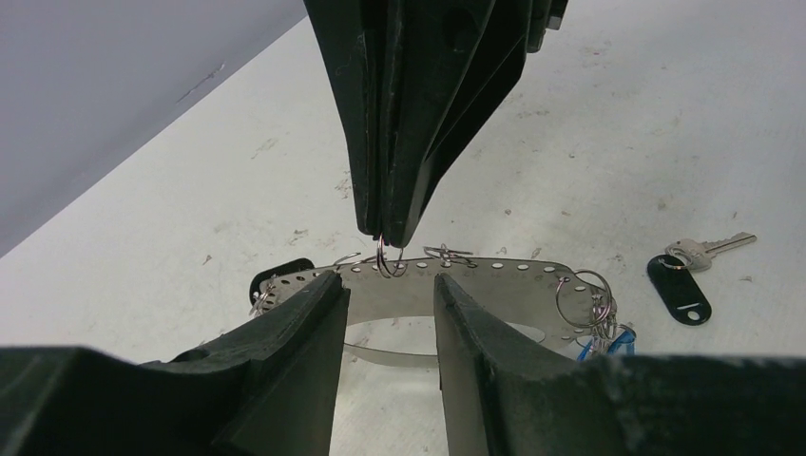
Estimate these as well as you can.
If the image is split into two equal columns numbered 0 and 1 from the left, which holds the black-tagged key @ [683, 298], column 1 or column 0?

Column 1.

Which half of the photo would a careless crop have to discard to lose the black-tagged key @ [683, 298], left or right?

Right.

